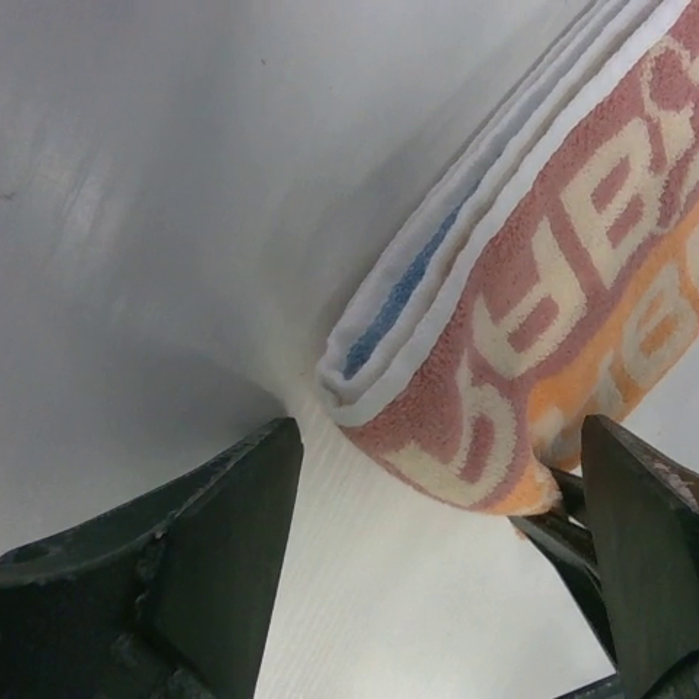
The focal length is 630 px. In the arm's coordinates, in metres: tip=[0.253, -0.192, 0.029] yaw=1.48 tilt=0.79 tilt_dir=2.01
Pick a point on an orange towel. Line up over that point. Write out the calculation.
Orange towel: at (634, 248)
Going straight down, the gripper lands at: (417, 416)
Error right in the picture ≈ 0.085 m
Error up in the picture ≈ 0.023 m
Picture right, in the arm's axes = (cos(yaw), sin(yaw)) = (cos(1.48), sin(1.48)) = (0.091, 0.996)
Picture up, in the arm's axes = (-sin(yaw), cos(yaw)) = (-0.996, 0.091)
Move = error right × picture right + error up × picture up = 0.085 × (0.091, 0.996) + 0.023 × (-0.996, 0.091) = (-0.015, 0.087) m
New position = tip + move = (0.253, -0.192) + (-0.015, 0.087) = (0.238, -0.105) m
Length of the move = √((-0.015)² + 0.087²) = 0.088 m
Lined up already (within 0.02 m)? 0.088 ≥ 0.02, so no
